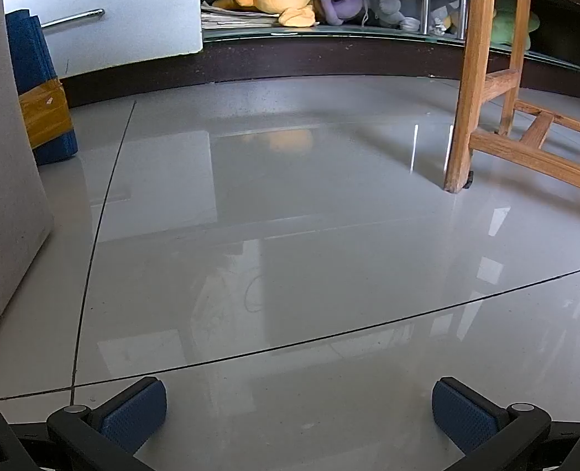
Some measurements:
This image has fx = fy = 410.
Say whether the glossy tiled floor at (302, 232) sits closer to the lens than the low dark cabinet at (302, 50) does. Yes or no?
yes
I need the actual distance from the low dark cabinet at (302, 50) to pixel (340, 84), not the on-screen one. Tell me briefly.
Straight line: 10.7 centimetres.
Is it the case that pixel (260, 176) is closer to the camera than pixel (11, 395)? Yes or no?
no
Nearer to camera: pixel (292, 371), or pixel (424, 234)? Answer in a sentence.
It looks like pixel (292, 371) is nearer.
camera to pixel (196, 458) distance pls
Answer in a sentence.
I'd estimate 14.7 centimetres.
